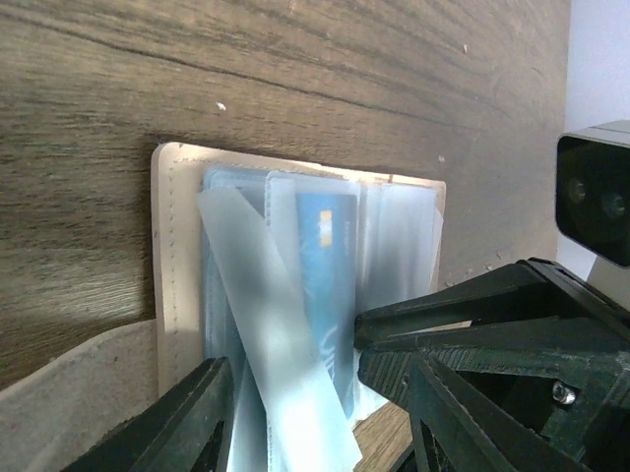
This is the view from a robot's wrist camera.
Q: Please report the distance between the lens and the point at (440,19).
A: 20.8 centimetres
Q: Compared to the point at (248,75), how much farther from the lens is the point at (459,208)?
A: 13.9 centimetres
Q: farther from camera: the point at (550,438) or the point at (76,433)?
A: The point at (550,438)
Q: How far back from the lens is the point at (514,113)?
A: 34.4 centimetres
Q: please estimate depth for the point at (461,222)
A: 25.3 centimetres
